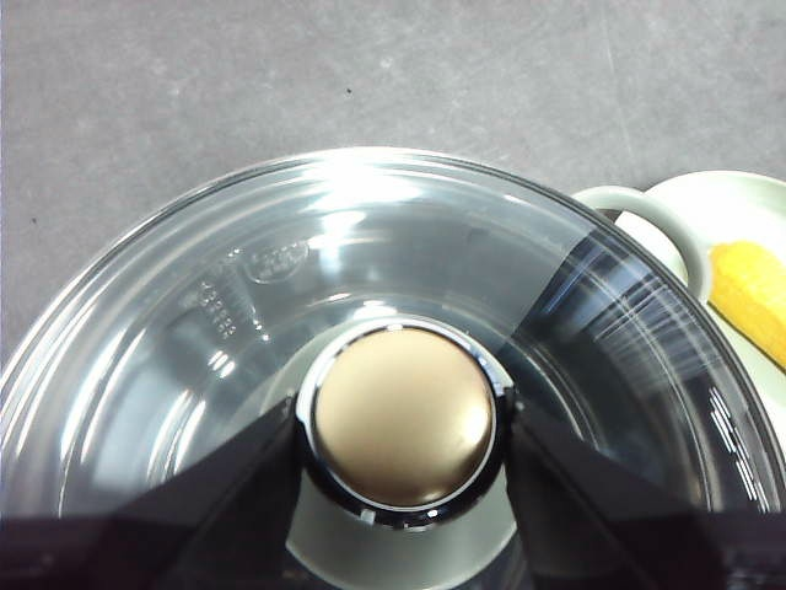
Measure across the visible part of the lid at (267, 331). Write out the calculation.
Physical span ~ 21.9 cm
Edges: (28, 334), (713, 327)
Span in pixels = sqrt((713 - 28)**2 + (334 - 327)**2) = 685 px
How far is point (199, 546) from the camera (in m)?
0.081
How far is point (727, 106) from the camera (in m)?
0.432
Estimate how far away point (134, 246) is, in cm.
19.3
